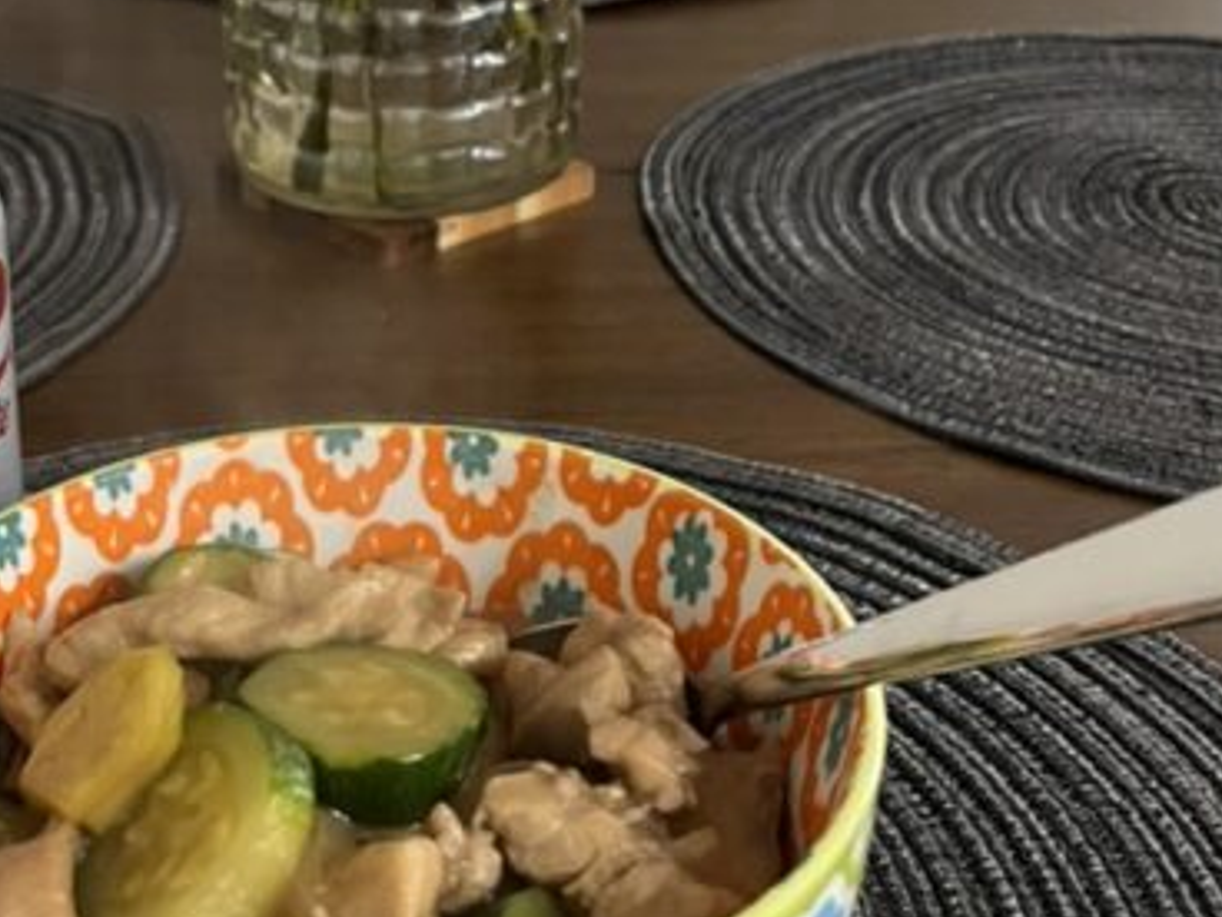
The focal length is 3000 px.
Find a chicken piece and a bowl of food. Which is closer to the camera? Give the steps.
Chicken piece: pixel (283, 619), depth ≈ 53.1 cm
Bowl of food: pixel (337, 852), depth ≈ 47.5 cm
Comparison: 47.5 < 53.1
Answer: bowl of food
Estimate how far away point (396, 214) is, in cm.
82.8
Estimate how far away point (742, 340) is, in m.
0.754
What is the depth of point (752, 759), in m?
0.515
